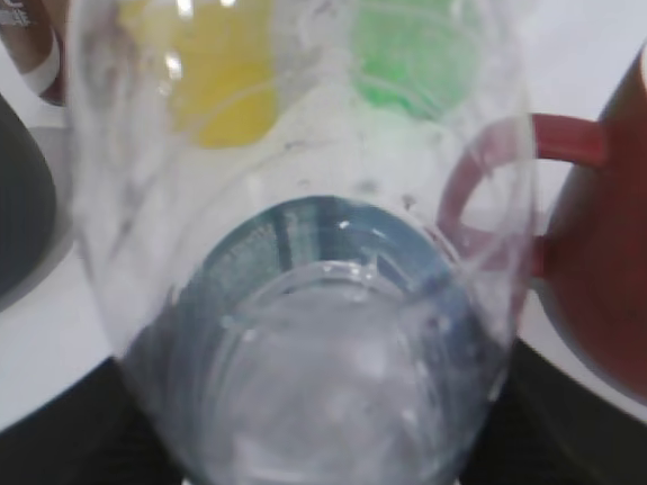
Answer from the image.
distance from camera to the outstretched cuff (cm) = not found
